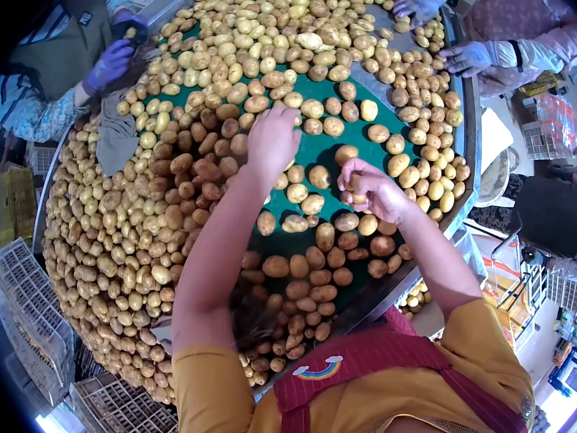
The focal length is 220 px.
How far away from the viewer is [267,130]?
12.60 inches

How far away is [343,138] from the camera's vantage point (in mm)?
444

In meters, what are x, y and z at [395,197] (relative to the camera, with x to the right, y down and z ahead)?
(0.164, -0.029, 0.312)

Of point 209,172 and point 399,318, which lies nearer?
point 209,172

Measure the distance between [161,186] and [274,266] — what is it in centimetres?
29.6

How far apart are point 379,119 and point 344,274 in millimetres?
354

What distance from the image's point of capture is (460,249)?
0.570 m

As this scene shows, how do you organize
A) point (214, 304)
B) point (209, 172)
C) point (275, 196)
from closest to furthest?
point (214, 304) < point (209, 172) < point (275, 196)

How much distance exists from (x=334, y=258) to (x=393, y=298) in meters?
0.150

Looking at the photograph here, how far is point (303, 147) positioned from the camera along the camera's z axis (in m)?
0.452

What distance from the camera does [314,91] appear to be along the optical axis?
0.435 m

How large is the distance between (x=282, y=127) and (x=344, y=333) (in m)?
0.409

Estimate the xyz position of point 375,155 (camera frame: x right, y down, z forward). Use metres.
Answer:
(0.188, -0.135, 0.444)

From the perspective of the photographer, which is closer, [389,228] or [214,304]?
[214,304]

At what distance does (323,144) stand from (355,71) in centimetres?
22.1

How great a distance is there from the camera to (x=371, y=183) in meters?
0.315

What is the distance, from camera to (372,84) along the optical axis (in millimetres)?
436

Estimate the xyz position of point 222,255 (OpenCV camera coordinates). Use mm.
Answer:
(-90, 52, 288)

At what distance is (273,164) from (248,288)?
252mm

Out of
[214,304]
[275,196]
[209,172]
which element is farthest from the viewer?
[275,196]

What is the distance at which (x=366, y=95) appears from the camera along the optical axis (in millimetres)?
433

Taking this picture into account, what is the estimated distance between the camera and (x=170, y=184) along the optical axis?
0.424 metres
